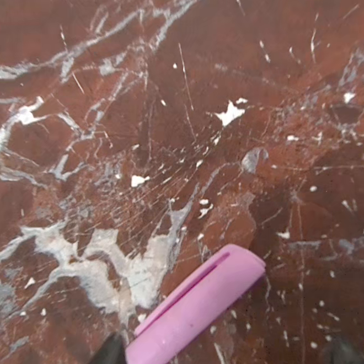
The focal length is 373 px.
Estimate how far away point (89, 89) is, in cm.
18.8
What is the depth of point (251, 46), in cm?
17.9
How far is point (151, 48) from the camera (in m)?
0.189
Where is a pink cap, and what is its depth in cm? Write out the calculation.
Location: (198, 308)
Opposite edges: (172, 292), (206, 329)
Span in pixels = √((206 - 172)² + (329 - 292)²) = 50 px
Physical span ≈ 1.8 cm
Depth = focal length × physical span / span in pixels = 373 × 1.8 / 50 = 13.4 cm
